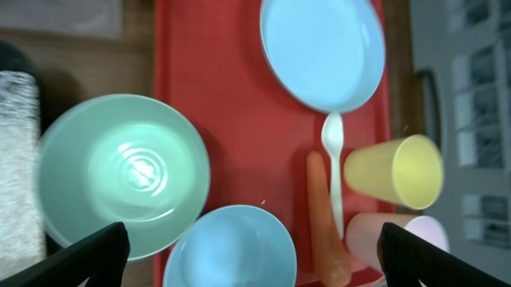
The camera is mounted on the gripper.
### Would lining up on the pale blue bowl @ (233,252) mean heading right? Answer yes or no.
No

### Would lining up on the carrot mean heading right? Answer yes or no.
Yes

### Would lining up on the spoon @ (332,132) mean heading right? Answer yes or no.
Yes

